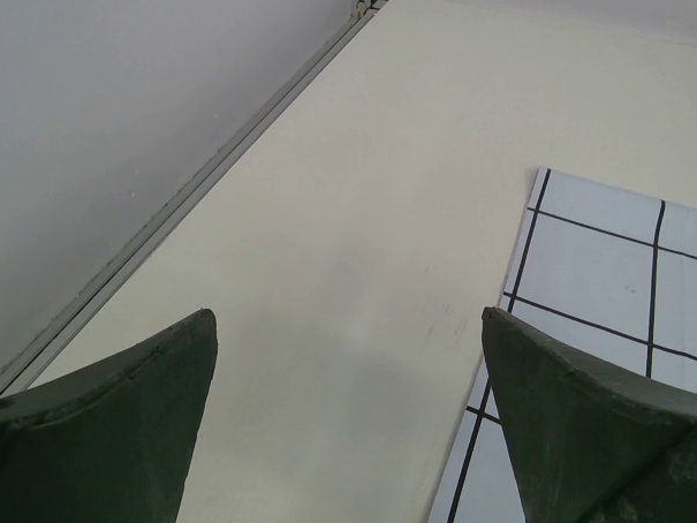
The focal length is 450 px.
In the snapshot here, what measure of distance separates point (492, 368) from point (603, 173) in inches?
11.46

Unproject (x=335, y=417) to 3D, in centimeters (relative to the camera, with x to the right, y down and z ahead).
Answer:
(-0.7, 8.6, 24.5)

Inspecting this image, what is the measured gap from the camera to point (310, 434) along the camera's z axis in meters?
0.24

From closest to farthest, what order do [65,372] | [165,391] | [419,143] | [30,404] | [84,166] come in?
[30,404] < [165,391] < [65,372] < [84,166] < [419,143]

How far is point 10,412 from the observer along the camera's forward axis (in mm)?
70

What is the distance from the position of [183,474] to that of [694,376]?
0.916 feet

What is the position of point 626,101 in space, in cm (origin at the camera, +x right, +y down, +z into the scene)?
(26.3, -15.1, 41.8)

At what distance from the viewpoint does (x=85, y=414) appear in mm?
78

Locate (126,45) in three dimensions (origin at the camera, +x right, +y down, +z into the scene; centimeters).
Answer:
(-15.2, -14.7, 30.6)

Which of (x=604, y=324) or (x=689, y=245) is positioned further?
(x=689, y=245)

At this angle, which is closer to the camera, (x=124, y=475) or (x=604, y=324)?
(x=124, y=475)

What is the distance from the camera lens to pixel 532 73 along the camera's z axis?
1.474 ft

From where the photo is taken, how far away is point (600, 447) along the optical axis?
7.8 centimetres

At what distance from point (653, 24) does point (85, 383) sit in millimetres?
630

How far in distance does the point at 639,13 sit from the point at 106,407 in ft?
2.05

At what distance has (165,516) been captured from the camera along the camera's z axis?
0.11m

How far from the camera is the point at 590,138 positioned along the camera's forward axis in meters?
0.39

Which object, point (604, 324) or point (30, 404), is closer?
point (30, 404)

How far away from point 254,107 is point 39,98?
0.22 meters

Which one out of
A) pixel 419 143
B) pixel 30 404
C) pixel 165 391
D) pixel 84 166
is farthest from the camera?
pixel 419 143

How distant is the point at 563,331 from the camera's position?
274 mm

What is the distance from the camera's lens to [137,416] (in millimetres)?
96

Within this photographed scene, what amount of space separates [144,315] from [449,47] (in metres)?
0.41
